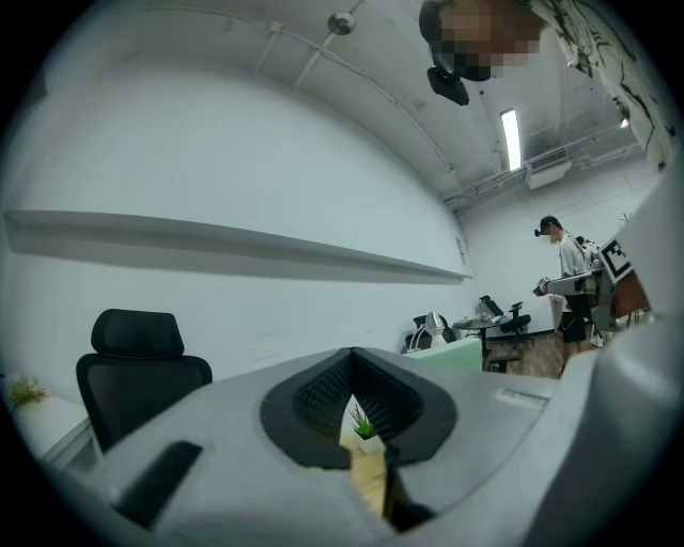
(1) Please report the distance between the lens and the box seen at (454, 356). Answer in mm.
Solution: About 263 mm
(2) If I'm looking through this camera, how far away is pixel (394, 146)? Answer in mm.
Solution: About 1793 mm
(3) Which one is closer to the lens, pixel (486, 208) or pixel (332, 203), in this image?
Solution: Pixel (332, 203)
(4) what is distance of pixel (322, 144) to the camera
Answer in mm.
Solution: About 985 mm
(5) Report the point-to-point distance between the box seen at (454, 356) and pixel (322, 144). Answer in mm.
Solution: About 1354 mm
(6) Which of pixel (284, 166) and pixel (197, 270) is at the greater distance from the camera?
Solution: Pixel (284, 166)
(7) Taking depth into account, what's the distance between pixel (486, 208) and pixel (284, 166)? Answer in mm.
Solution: About 4182 mm
